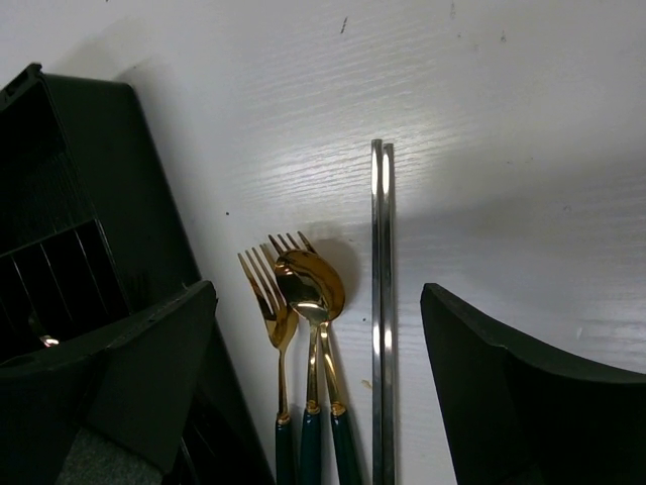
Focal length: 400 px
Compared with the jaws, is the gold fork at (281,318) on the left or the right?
left
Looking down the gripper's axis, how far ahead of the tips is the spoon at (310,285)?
roughly 0.9 inches
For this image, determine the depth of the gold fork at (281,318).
roughly 8.5 inches
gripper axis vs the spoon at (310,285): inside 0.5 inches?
no
